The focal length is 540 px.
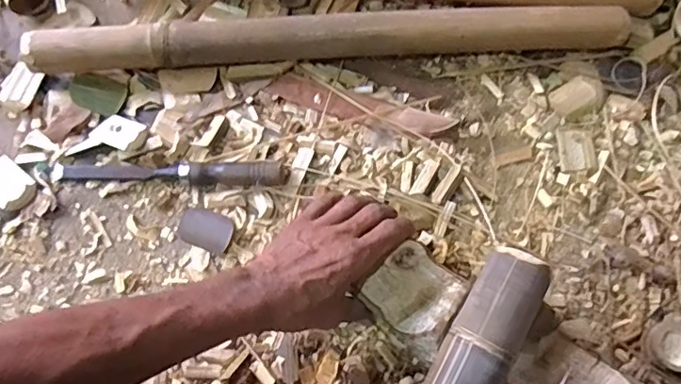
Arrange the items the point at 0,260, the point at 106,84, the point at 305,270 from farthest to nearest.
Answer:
the point at 106,84
the point at 0,260
the point at 305,270

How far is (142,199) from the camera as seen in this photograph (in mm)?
567

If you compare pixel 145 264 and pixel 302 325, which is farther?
pixel 145 264

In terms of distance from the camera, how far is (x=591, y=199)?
0.58 meters

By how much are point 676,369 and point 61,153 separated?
0.65 m

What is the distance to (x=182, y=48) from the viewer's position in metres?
0.57

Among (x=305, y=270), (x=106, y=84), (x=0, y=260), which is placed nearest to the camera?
(x=305, y=270)

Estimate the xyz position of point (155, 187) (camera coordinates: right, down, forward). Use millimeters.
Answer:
(-197, -5, 570)

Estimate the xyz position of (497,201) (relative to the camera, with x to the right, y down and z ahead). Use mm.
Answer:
(170, 10, 589)

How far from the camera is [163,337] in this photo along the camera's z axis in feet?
1.24

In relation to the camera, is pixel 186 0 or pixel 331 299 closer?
pixel 331 299

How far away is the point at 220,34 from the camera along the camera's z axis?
573 millimetres

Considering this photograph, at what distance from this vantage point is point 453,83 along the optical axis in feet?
2.03

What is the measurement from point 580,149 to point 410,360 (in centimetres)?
29.7

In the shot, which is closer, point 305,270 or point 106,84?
point 305,270

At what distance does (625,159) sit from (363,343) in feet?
1.15

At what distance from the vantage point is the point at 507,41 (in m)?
0.60

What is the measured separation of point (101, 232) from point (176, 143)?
0.393ft

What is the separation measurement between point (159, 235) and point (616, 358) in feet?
1.57

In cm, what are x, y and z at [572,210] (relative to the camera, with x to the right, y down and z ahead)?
(24.8, 2.0, 58.4)

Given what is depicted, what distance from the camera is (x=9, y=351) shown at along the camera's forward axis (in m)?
0.31

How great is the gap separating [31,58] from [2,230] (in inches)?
7.15

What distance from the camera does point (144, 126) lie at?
0.58m
